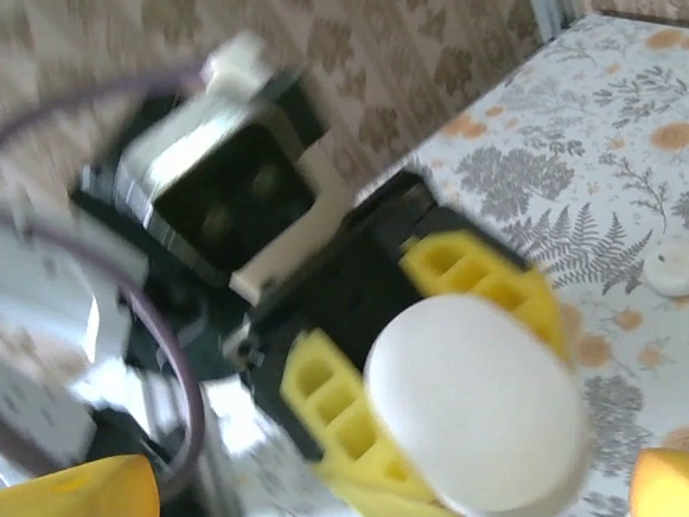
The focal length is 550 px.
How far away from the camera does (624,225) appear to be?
48.0cm

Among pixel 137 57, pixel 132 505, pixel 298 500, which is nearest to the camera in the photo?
pixel 132 505

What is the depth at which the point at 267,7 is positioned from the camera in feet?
2.194

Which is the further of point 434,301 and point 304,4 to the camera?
point 304,4

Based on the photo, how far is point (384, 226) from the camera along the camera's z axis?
0.181 meters

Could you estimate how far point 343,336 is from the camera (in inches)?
7.54

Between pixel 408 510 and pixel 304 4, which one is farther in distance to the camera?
pixel 304 4

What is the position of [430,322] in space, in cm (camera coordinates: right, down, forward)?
(2.2, 1.6, 13.8)

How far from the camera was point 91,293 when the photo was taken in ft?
0.927

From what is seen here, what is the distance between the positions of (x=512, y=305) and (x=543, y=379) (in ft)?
0.108

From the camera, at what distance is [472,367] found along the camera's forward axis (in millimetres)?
127

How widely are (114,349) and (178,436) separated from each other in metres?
0.335

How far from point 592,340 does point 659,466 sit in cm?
37.6

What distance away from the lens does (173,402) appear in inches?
25.68

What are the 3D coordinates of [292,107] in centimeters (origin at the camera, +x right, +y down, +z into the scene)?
(-1.5, -4.3, 15.9)

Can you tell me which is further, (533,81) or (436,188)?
(533,81)

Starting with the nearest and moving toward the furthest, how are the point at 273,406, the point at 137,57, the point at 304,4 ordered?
the point at 273,406 → the point at 137,57 → the point at 304,4

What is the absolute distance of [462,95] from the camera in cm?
82.3

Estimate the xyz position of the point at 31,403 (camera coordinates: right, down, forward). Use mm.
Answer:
(-233, 108, 419)

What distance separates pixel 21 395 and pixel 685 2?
78.5 centimetres

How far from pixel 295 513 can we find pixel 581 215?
0.380 metres

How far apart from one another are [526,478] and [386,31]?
71.8 centimetres

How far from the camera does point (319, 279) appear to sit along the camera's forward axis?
0.184 metres
